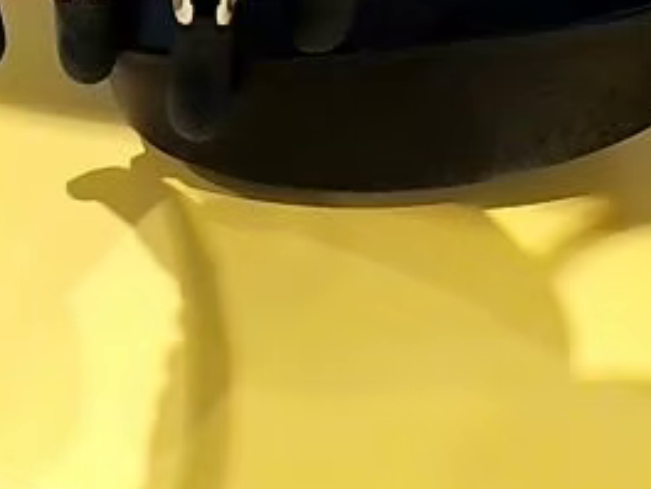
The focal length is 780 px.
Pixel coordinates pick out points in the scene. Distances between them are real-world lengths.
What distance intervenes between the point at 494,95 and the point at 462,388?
5.9cm

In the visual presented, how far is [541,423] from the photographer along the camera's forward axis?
15.8 cm

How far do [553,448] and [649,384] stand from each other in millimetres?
25

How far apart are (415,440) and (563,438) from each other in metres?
0.026

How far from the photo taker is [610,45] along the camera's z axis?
0.521ft

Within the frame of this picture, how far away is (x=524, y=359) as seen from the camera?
0.166 metres

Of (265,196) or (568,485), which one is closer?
(568,485)

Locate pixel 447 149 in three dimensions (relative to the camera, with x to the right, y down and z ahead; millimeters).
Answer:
(26, -21, 176)

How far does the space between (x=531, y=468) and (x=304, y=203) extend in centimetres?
7.8

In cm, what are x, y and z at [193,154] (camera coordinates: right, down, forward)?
(-3.0, -2.1, 17.5)

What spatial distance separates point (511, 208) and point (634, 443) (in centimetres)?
5.9

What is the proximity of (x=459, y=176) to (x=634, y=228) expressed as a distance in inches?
1.63

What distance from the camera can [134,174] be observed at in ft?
0.666

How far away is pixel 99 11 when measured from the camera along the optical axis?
14.2 cm

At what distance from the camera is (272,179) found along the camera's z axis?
17.7cm

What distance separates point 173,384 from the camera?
0.530ft

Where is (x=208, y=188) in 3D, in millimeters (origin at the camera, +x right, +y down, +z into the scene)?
(-30, -14, 202)

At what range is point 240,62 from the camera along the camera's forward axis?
15.8cm

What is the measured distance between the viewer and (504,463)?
152 millimetres
